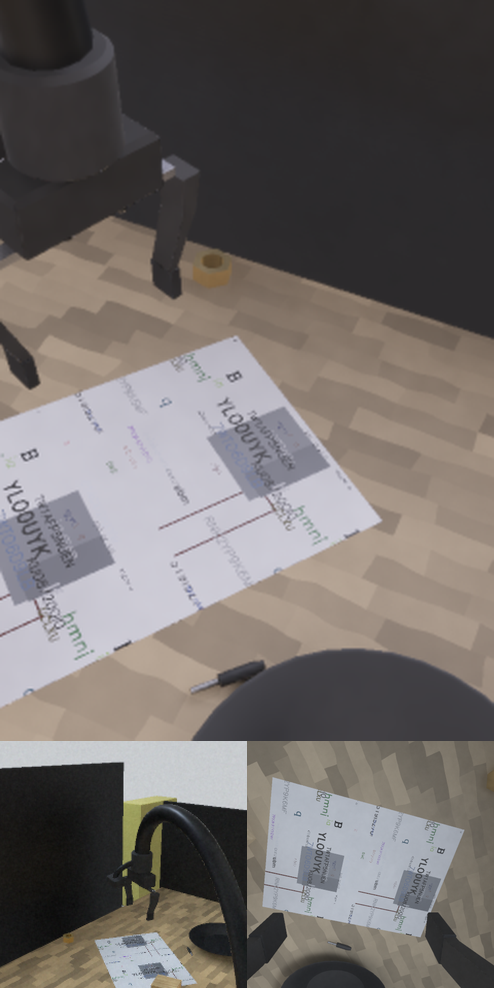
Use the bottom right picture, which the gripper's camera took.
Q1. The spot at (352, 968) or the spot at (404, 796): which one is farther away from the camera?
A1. The spot at (352, 968).

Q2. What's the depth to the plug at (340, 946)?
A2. 11.0 inches.

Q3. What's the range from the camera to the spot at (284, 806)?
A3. 8.6 inches.

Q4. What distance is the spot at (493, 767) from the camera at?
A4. 8.6 inches.

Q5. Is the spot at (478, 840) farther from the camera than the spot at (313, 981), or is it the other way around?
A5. The spot at (313, 981).

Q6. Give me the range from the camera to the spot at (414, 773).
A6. 8.5 inches.

